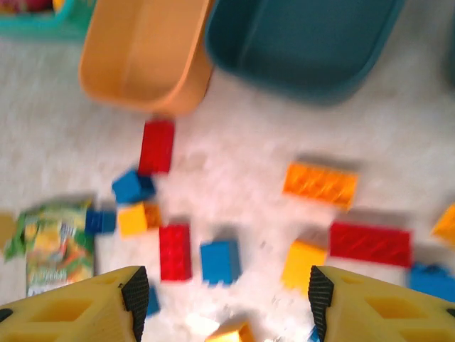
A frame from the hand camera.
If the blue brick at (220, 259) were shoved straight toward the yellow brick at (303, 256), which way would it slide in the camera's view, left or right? Right
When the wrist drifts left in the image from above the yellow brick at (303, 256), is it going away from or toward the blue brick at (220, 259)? Toward
